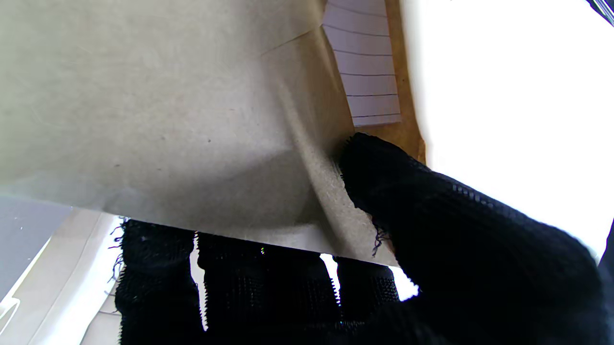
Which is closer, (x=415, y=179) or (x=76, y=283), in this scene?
(x=415, y=179)

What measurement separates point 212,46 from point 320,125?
0.142ft

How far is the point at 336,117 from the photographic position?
9.8 centimetres

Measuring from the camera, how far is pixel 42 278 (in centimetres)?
45.3

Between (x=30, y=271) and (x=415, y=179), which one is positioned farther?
(x=30, y=271)

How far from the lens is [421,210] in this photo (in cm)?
6.1

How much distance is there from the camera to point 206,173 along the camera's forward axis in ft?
0.271

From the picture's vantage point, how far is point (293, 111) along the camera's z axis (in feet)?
0.302

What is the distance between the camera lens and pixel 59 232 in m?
0.444

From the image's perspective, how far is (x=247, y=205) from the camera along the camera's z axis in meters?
0.090

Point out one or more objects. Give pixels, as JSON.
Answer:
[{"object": "envelope", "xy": [167, 120]}, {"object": "lined letter", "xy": [370, 72]}]

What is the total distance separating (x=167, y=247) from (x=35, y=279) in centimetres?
57.8

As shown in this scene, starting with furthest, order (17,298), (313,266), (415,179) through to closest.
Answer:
(17,298)
(313,266)
(415,179)

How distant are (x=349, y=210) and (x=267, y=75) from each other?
5.9cm

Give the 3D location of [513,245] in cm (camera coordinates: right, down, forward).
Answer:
(3.9, 1.4, 4.8)

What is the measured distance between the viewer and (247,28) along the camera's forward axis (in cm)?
7.9

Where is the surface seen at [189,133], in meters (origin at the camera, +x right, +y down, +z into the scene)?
(-0.033, -0.011, 0.077)

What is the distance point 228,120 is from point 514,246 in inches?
3.04
